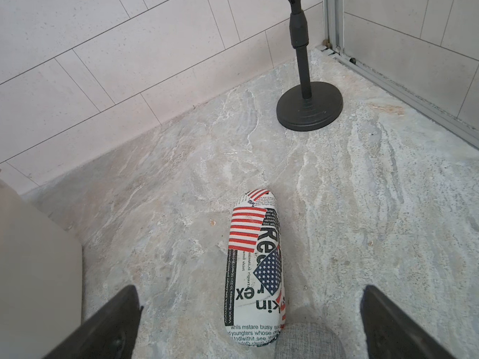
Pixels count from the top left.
Direction to move the gripper sideways, toward the microphone stand seen at (308, 108): right.
Pushing the microphone stand seen at (308, 108) to the flag-print case seen at (256, 265) moves it, in depth from the camera, closer
Toward the grey case seen at (307, 342), the flag-print case seen at (256, 265) must move in the image in this vertical direction: down.
In distance from the camera, the microphone stand seen at (308, 108) compared with the grey case seen at (307, 342) is farther.
The flag-print case seen at (256, 265) is the target; the vertical direction the microphone stand seen at (308, 108) needs to travel in the image is down.
Direction to move the gripper sideways, away from the grey case seen at (307, 342): left.
